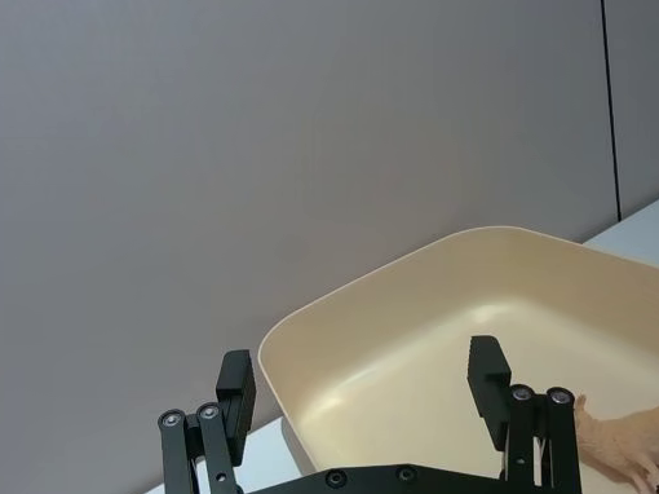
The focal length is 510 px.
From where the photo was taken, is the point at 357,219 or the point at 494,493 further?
the point at 357,219

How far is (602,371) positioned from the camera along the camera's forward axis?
13.98 inches

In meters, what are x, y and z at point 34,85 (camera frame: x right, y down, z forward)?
(-0.171, -0.093, 0.296)

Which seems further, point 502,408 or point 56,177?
point 56,177

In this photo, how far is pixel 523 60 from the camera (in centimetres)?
44.7

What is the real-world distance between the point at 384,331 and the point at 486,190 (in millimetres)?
160

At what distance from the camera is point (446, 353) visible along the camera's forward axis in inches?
16.71

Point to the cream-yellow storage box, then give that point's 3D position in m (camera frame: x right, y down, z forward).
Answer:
(348, 329), at (0.016, 0.068, 0.422)

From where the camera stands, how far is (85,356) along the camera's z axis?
13.51 inches

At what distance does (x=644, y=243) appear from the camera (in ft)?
1.64

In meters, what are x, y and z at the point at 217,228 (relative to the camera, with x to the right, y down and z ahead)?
(-0.079, -0.013, 0.364)

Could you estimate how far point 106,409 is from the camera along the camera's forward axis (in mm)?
357

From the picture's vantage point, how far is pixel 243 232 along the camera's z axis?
37.3 centimetres

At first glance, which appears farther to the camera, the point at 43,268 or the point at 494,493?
the point at 43,268

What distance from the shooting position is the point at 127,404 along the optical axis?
1.191ft

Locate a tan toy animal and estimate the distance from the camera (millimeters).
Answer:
[651,439], 265 millimeters

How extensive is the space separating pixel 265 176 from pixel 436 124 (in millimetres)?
154

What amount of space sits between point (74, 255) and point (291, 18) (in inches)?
8.42

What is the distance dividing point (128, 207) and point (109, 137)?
0.149ft
